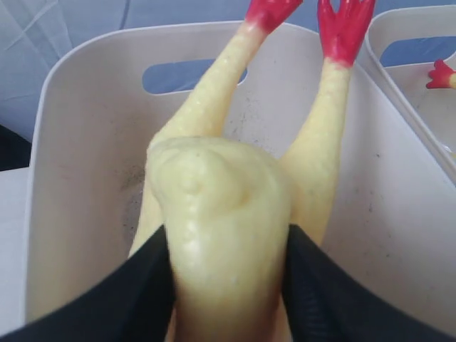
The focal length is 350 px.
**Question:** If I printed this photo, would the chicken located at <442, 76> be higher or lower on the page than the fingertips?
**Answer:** Higher

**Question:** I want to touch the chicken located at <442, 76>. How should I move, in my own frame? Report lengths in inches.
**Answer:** Right: 6.9 inches, up: 1.2 inches, forward: 7.6 inches

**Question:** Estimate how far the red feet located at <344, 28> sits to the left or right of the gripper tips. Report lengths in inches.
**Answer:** Right: 2.4 inches

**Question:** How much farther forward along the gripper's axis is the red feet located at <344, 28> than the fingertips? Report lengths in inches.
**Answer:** ~3.8 inches

